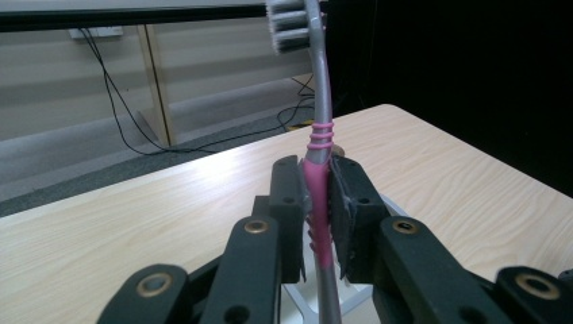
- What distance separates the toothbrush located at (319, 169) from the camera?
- 9.8 cm.
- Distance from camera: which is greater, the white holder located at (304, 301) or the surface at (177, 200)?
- The surface at (177, 200).
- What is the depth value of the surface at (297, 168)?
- 9.9 cm.
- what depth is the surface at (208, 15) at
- 96.6 cm.
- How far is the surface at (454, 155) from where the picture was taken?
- 51.6 cm.
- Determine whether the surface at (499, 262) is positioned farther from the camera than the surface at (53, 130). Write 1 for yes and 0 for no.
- 0
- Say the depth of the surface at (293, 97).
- 212.3 cm.
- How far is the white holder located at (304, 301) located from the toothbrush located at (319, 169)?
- 11.3 cm.
